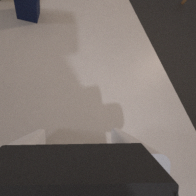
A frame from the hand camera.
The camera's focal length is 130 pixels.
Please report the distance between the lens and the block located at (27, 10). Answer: The camera is separated from the block located at (27, 10) by 18.7 cm.
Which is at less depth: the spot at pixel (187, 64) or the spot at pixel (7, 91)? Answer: Of the spot at pixel (187, 64) and the spot at pixel (7, 91), the shallower in depth is the spot at pixel (7, 91).
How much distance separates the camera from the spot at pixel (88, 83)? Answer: The distance from the camera to the spot at pixel (88, 83) is 18.7 cm.
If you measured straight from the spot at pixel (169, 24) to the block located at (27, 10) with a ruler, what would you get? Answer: The direct distance between the spot at pixel (169, 24) and the block located at (27, 10) works out to 207.2 cm.
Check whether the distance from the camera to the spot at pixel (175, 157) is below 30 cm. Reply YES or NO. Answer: YES
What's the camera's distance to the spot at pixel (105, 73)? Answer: The range from the camera to the spot at pixel (105, 73) is 20.5 cm.
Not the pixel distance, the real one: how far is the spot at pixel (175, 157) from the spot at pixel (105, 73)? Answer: The Euclidean distance from the spot at pixel (175, 157) to the spot at pixel (105, 73) measures 14.4 cm.
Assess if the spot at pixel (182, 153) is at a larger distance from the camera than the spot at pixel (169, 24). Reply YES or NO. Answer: NO
